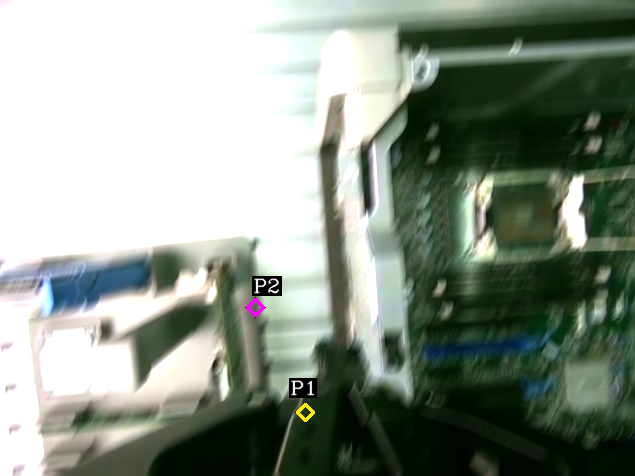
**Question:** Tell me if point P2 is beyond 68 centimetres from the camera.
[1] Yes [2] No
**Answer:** 2

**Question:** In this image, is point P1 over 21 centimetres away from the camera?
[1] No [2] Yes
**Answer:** 1

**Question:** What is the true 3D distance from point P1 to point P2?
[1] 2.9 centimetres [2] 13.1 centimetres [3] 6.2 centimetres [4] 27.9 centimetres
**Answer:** 4

